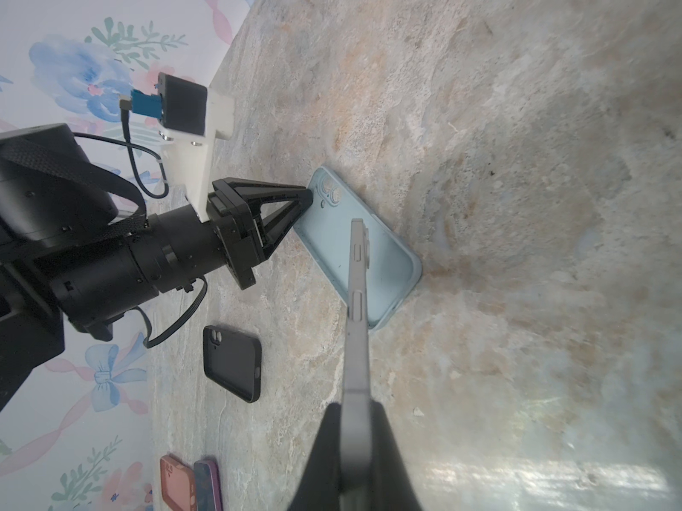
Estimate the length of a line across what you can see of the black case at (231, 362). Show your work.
Actual size ≈ 8.4 cm
Endpoints: (230, 392), (233, 329)
Apparent size = √((233 − 230)² + (392 − 329)²) = 63 px
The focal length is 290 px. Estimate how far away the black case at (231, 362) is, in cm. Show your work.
Distance from the camera = focal length × actual size ÷ apparent size = 290 × 8.4 ÷ 63 = 38.7 cm
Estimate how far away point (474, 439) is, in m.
0.188
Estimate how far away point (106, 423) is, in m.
0.652
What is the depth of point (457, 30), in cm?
20.7
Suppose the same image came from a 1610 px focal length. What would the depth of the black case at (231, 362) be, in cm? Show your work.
Distance from the camera = focal length × actual size ÷ apparent size = 1610 × 8.4 ÷ 63 = 214.7 cm
